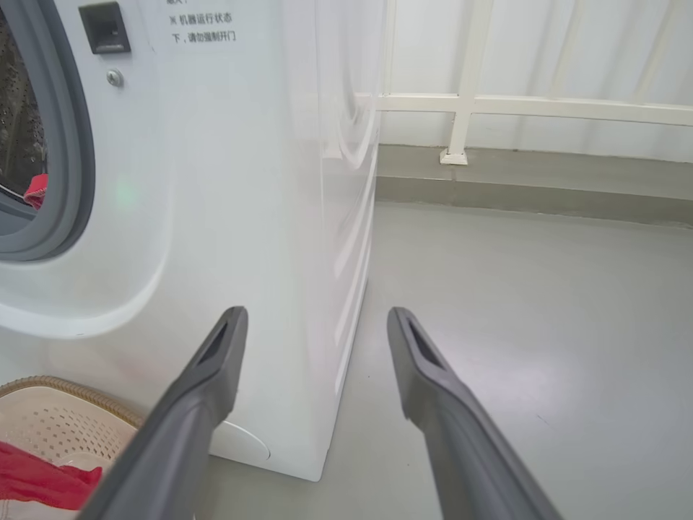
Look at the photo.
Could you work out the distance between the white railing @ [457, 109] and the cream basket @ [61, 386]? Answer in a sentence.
It comes to 0.947 m.
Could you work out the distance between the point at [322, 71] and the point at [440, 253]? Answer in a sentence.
It comes to 0.646 m.
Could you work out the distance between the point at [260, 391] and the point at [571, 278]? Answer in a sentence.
It comes to 0.675 m.
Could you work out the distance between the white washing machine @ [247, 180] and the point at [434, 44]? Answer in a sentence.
It comes to 0.878 m.
